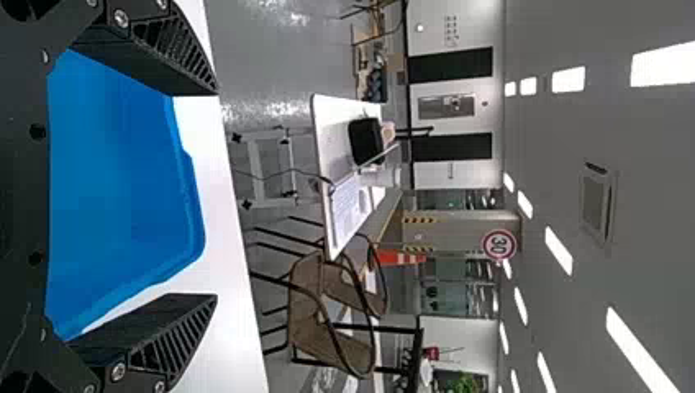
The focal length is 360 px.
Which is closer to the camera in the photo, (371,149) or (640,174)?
(371,149)

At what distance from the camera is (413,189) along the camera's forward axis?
10382mm

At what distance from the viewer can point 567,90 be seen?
4.828 meters

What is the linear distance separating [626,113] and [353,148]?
317.7 cm

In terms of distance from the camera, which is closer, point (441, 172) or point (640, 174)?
point (640, 174)

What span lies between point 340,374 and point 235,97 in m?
3.001

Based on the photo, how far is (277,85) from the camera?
2.560 m

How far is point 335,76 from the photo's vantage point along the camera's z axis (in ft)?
12.658

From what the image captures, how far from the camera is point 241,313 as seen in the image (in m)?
0.631

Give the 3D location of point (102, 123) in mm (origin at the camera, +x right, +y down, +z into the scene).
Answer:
(-261, -76, 374)

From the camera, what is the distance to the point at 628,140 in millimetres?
3303

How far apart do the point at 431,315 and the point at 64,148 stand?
11.147 m

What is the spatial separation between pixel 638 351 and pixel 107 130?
4.202m

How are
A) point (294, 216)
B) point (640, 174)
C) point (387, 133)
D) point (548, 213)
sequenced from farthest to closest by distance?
point (548, 213) > point (640, 174) > point (294, 216) > point (387, 133)

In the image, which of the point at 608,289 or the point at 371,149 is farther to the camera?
the point at 608,289

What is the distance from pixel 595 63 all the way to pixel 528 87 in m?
3.103

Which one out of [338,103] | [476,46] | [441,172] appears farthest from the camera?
[441,172]

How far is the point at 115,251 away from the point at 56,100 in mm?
162

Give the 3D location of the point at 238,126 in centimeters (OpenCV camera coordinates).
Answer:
(-63.7, -39.9, 206.5)

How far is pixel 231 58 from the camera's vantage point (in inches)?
79.34

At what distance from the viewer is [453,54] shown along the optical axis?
29.847 ft

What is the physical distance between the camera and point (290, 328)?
1.630 m

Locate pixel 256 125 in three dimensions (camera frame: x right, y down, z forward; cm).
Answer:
(-58.3, -44.7, 226.1)
